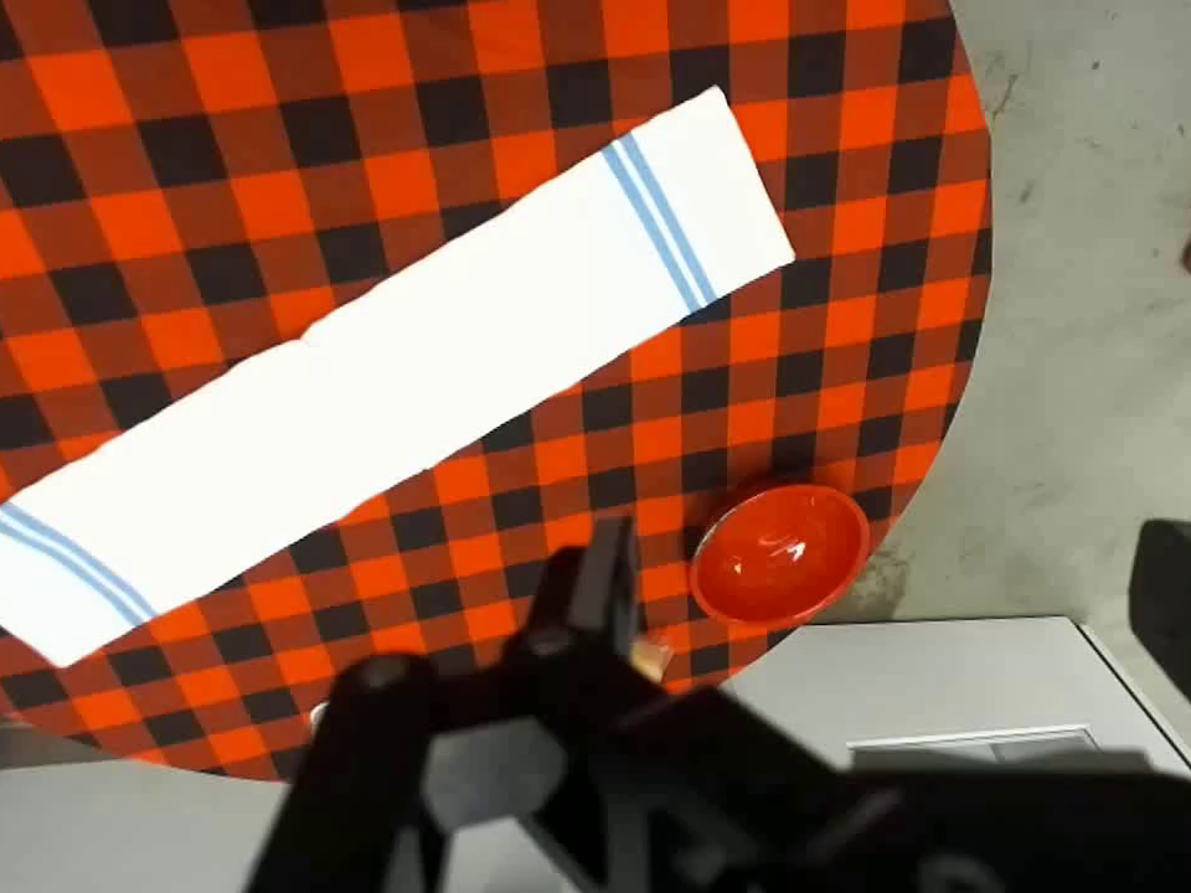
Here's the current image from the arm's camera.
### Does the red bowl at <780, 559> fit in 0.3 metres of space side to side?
Yes

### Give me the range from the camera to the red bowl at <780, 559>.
86.4 centimetres

